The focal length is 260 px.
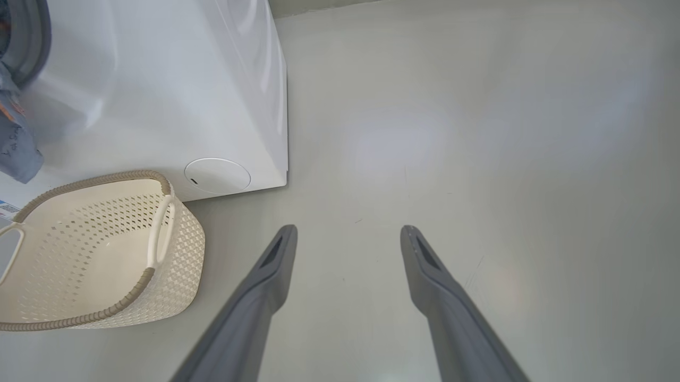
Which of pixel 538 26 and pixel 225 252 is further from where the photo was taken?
pixel 538 26

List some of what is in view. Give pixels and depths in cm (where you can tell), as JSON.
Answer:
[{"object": "washing machine", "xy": [159, 90], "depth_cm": 29.9}, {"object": "blue fabric", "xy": [15, 144]}]

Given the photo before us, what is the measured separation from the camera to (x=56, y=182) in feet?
1.339

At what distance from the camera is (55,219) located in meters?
0.424

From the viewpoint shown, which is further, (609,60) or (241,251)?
(609,60)

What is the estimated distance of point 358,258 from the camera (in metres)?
0.428

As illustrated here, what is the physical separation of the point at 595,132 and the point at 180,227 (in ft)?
2.529

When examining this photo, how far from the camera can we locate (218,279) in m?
0.436

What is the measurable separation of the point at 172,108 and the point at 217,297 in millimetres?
292

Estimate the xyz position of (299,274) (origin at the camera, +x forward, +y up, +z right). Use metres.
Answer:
(0.425, -0.138, -0.062)

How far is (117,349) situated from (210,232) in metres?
0.224

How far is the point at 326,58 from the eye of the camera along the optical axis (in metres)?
0.742

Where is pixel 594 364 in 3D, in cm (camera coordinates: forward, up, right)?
(31.4, -22.7, 33.2)

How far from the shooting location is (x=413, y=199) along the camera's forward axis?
471 millimetres

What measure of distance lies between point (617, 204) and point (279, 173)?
58.1 centimetres

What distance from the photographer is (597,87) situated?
0.560 meters

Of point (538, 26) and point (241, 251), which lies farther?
point (538, 26)

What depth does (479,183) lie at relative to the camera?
0.472 m
